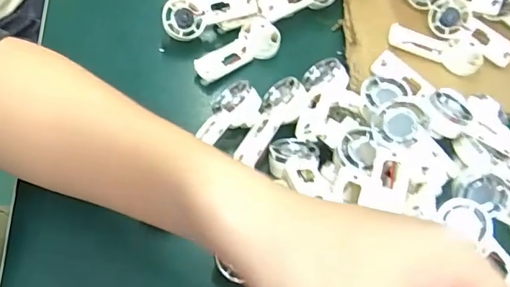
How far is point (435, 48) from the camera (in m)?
0.427
